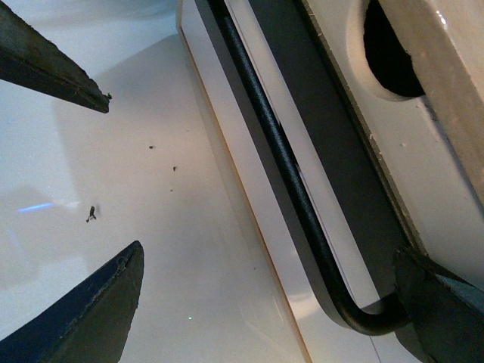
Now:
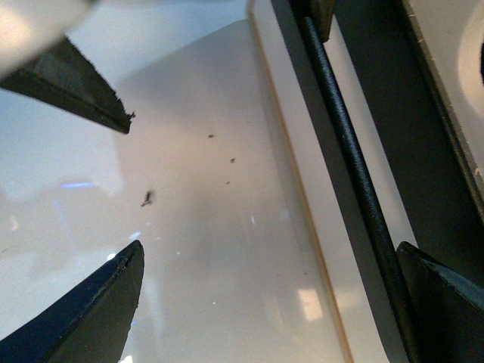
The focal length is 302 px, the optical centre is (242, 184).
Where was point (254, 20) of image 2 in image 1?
[183, 34]
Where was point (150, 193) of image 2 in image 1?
[94, 208]
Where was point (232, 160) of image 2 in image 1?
[174, 168]
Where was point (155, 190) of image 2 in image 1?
[99, 204]
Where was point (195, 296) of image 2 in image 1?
[149, 304]
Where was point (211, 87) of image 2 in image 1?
[148, 100]
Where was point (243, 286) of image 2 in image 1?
[195, 288]
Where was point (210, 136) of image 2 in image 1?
[151, 147]
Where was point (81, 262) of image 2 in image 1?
[27, 284]
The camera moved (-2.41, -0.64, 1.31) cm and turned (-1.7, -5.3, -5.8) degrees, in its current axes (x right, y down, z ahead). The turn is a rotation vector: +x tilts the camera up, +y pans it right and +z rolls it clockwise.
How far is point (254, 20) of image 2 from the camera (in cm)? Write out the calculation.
Same point in image 1: (183, 34)
Lens distortion: small
Without the rotation = (183, 34) rotated by (1.7, 5.3, 5.8) degrees = (227, 21)
Parallax in x = 227 - 254 = -27 px
Pixels from centre = 227 - 242 = -15 px
Depth = (focal length · move right - pixels from centre · move ahead) / parallax = (302 · (-2.41) - (-15) · 1.31) / (-27) = (-727.82 - (-19.65)) / (-27) = -708.17 / (-27) = 26.2 cm
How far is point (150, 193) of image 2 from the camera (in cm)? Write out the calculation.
Same point in image 1: (94, 208)
Lens distortion: small
Without the rotation = (94, 208) rotated by (1.7, 5.3, 5.8) degrees = (126, 185)
Parallax in x = 126 - 150 = -24 px
Pixels from centre = 126 - 242 = -116 px
Depth = (focal length · move right - pixels from centre · move ahead) / parallax = (302 · (-2.41) - (-116) · 1.31) / (-24) = (-727.82 - (-151.96)) / (-24) = -575.86 / (-24) = 24.0 cm
